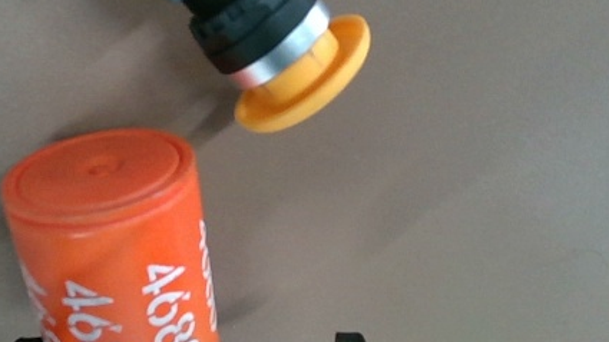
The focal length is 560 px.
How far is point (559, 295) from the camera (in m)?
0.24
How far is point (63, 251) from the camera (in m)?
0.11
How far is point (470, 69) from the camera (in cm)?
17.9
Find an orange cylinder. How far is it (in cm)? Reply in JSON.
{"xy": [101, 205], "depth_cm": 11.5}
